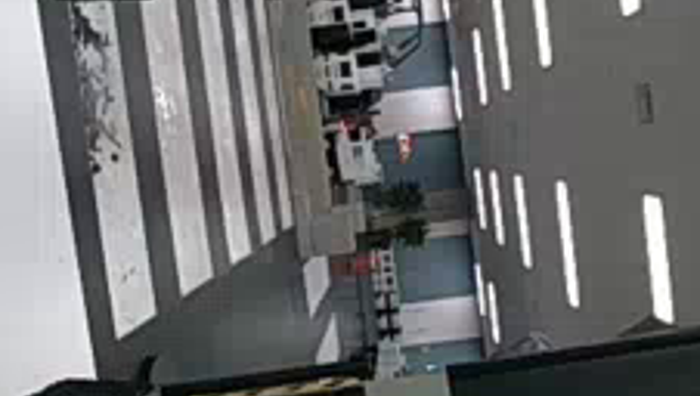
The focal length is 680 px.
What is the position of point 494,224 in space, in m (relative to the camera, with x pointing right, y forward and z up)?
(2.566, 11.765, -0.464)

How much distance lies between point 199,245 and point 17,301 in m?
3.066

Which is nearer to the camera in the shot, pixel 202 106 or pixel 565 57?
pixel 202 106

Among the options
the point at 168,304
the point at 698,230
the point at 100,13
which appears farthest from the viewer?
the point at 698,230

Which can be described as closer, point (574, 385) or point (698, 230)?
point (574, 385)

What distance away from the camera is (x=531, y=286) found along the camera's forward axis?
8520mm

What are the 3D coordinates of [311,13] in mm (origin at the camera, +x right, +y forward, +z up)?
(-502, 9100, 2490)

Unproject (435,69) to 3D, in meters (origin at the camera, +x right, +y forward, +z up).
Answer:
(1.890, 14.602, 2.820)

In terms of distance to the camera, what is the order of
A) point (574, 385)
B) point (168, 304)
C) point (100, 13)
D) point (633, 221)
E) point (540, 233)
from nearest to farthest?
point (574, 385)
point (100, 13)
point (168, 304)
point (633, 221)
point (540, 233)

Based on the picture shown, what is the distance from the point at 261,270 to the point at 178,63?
1891 millimetres

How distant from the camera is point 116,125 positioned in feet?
9.146

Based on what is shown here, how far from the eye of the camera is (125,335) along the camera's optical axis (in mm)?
2651

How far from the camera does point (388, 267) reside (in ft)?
47.530

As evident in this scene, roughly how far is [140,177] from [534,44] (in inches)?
202.50

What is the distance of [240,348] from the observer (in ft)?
13.869

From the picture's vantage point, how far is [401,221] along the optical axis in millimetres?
14323

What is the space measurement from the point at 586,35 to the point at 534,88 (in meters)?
2.082

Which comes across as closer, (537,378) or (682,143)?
(537,378)

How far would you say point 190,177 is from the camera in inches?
143.48

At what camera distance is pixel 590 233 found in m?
5.730

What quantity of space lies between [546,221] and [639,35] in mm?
3534

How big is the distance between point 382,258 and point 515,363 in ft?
42.185

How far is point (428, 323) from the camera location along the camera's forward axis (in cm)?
1437.1
